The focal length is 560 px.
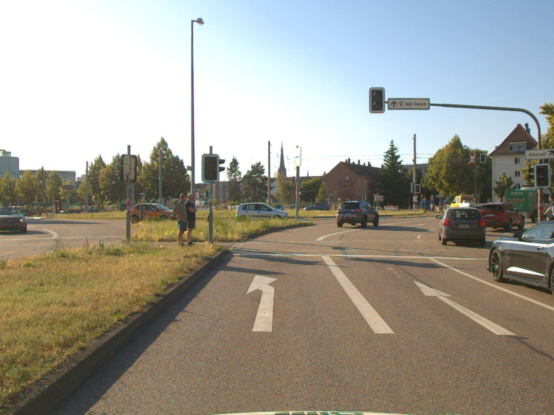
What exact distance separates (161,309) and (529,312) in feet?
17.6

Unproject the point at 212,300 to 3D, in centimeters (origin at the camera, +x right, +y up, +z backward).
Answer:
(-102, -139, -885)

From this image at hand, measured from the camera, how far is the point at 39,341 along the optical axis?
5.14 meters

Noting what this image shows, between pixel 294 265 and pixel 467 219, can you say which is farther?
pixel 467 219

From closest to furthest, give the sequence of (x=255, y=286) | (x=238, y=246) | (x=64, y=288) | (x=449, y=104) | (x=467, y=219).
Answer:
(x=64, y=288) → (x=255, y=286) → (x=238, y=246) → (x=467, y=219) → (x=449, y=104)

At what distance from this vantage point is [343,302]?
877 cm

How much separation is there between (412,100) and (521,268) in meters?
13.4

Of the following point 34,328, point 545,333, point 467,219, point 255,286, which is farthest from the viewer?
point 467,219

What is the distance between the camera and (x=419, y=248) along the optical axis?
1978 cm

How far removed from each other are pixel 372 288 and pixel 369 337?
384 centimetres

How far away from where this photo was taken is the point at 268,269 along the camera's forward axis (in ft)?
42.7

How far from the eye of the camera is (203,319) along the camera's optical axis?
24.4 ft

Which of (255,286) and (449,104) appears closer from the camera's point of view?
(255,286)

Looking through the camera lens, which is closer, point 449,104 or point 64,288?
point 64,288

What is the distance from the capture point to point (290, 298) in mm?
9081

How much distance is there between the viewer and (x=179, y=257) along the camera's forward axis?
1388cm

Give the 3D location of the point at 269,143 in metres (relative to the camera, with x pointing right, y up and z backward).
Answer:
(-0.89, 7.66, -70.22)

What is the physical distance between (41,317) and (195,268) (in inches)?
212

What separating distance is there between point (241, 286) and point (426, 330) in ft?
13.8

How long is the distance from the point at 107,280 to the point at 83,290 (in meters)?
1.20

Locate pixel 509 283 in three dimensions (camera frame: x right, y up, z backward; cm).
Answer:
(473, -147, -1130)

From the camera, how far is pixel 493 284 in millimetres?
11051

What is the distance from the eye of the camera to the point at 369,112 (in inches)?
897
